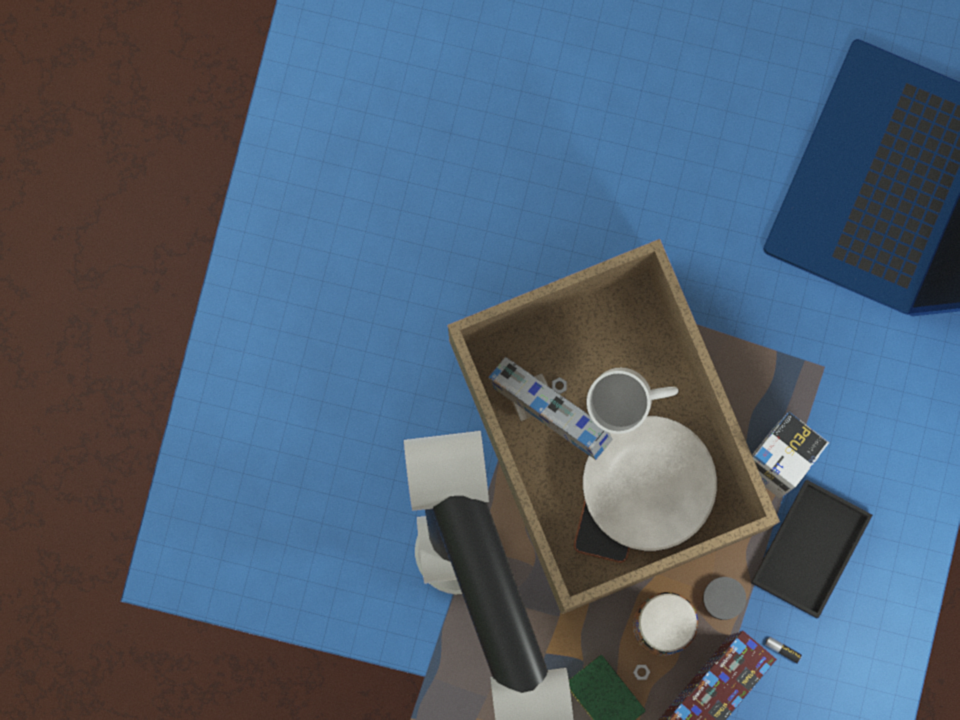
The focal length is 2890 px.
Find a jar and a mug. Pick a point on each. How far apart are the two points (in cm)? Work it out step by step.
Jar: pixel (665, 624), depth ~ 375.7 cm
Mug: pixel (622, 400), depth ~ 381.3 cm
Difference across the image ~ 29.6 cm
Depth difference = 381.3 - 375.7 = 5.6 cm
Distance = sqrt(difference across the image**2 + depth difference**2) = sqrt(29.6**2 + 5.6**2) = 30.1 cm
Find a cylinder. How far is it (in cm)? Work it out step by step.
Location: (724, 598)
Edge pixels: (703, 598), (745, 598)
Size in pixels = 745 - 703 = 42 px
Physical size ~ 5.6 cm
Distance from the camera = focal length * physical size / size in pixels = 2890 * 5.6 / 42 = 385.3 cm
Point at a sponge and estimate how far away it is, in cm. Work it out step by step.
Location: (604, 693)
Edge pixels: (587, 711), (623, 682)
Size in pixels = sqrt((623 - 587)**2 + (711 - 682)**2) = 46 px
Physical size ~ 6.1 cm
Distance from the camera = focal length * physical size / size in pixels = 2890 * 6.1 / 46 = 383.2 cm
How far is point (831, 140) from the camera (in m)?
3.951
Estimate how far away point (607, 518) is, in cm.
386.8
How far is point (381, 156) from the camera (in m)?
3.963
